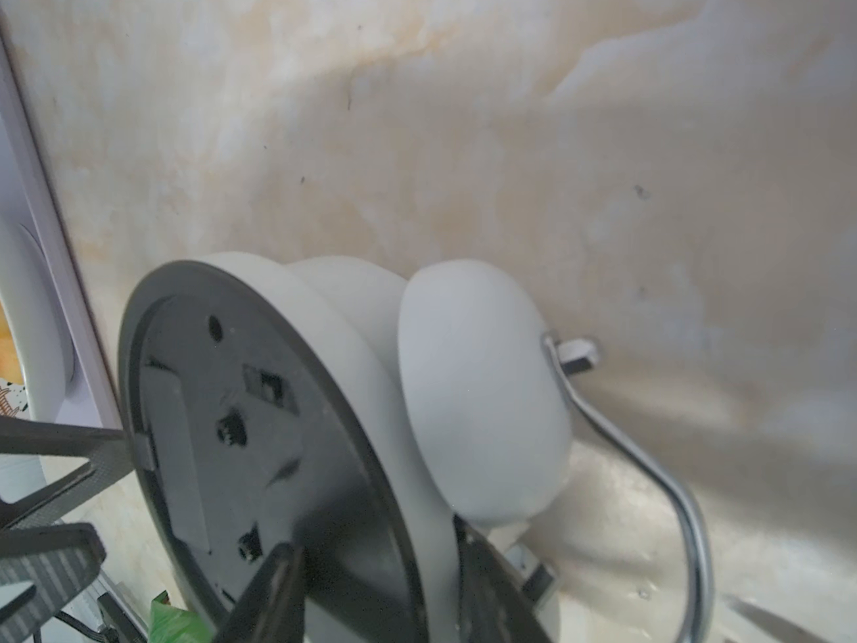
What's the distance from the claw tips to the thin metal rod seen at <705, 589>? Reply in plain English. The straight-line distance between the gripper tips and the thin metal rod seen at <705, 589> is 6.7 centimeters.
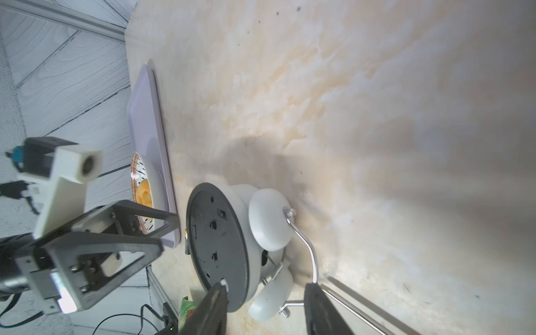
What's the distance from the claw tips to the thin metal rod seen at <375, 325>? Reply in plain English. The straight-line distance between the gripper tips and the thin metal rod seen at <375, 325> is 9.5 centimeters.
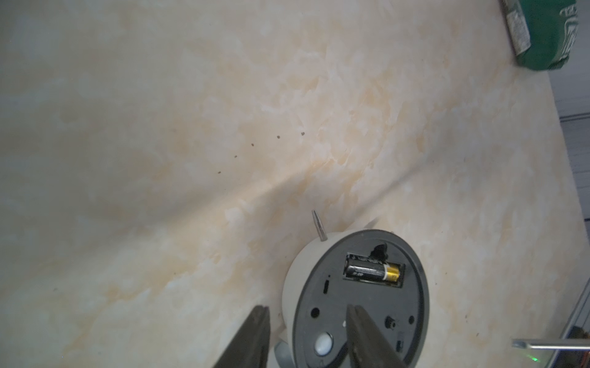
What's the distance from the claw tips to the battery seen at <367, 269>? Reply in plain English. The straight-line distance between the gripper tips and the battery seen at <367, 269> is 6.5 centimeters.
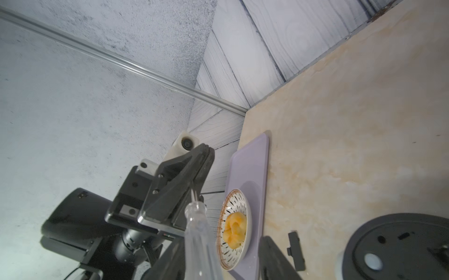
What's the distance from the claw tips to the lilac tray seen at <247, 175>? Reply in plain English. The straight-line distance between the gripper tips and the lilac tray seen at <247, 175> is 40.1 centimeters.
